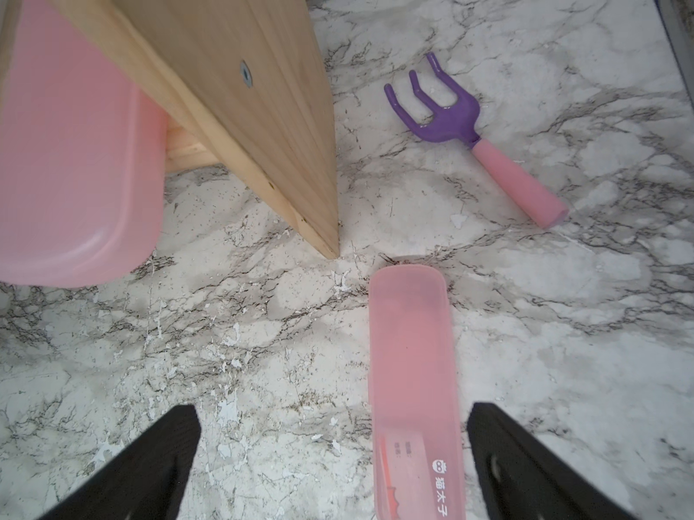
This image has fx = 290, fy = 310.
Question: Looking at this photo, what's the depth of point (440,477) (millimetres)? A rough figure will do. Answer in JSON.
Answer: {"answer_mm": 253}

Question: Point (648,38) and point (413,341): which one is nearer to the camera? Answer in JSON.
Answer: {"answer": "point (413,341)"}

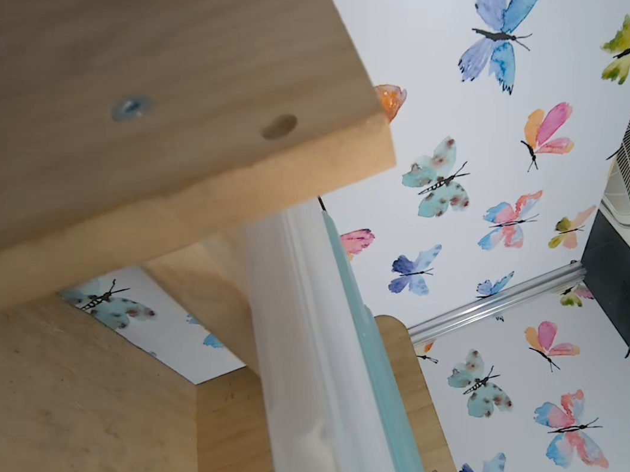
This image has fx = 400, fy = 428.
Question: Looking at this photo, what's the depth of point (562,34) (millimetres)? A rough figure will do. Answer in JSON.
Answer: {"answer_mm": 493}

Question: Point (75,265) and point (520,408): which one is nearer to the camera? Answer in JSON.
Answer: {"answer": "point (75,265)"}

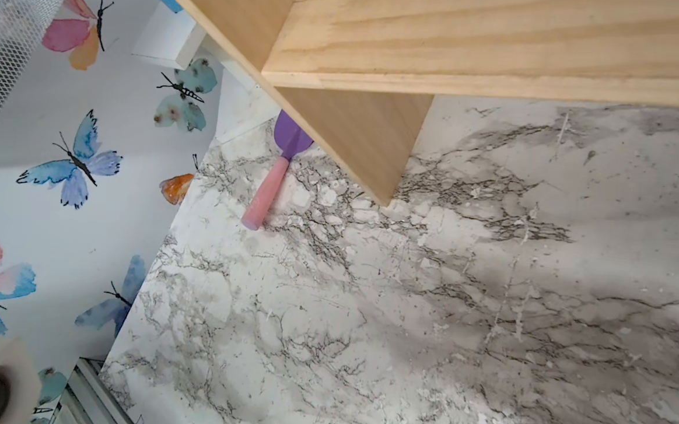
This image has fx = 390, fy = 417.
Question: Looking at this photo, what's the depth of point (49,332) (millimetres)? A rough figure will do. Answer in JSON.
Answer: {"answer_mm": 582}

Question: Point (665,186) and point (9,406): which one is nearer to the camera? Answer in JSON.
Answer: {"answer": "point (9,406)"}

